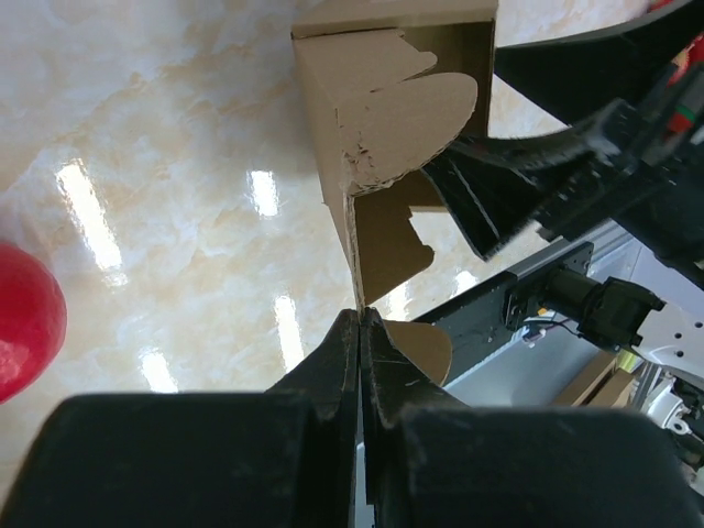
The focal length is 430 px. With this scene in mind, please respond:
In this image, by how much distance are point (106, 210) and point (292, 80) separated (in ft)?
0.448

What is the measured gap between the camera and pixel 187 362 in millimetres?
317

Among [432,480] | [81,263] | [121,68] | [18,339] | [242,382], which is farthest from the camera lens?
[242,382]

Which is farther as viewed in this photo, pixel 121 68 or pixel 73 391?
pixel 73 391

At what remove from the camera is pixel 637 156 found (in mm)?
132

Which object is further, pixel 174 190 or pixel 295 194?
pixel 295 194

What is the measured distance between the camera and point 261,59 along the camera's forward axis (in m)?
0.257

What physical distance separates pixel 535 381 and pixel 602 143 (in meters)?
0.710

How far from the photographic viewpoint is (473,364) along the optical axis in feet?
1.903

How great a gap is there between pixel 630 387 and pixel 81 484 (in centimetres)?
110.1

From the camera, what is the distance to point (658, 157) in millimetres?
142

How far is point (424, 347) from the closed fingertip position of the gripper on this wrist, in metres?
0.050

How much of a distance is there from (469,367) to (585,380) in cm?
43.8

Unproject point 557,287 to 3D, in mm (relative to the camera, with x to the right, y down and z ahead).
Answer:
(272, 31, 584)

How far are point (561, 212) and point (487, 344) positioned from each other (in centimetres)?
44.9

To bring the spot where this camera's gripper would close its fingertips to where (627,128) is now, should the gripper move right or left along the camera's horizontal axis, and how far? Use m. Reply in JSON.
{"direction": "right", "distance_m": 0.084}

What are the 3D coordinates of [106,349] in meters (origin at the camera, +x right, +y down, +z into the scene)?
(-0.163, 0.055, 0.275)

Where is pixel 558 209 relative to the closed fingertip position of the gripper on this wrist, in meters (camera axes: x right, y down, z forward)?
(0.075, -0.040, 0.013)

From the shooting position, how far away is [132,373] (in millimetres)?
294

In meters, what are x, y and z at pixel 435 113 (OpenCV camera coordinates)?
(0.023, -0.045, 0.128)

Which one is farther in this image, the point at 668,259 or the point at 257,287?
the point at 257,287

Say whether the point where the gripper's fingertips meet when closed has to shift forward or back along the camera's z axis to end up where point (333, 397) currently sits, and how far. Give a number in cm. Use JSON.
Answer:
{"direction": "back", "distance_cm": 7.4}

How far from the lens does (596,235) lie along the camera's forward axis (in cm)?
65.7

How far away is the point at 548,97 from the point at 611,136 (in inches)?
5.38

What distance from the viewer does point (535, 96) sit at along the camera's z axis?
0.839 feet

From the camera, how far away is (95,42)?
207 mm

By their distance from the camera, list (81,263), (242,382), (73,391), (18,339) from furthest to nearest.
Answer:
(242,382)
(73,391)
(81,263)
(18,339)
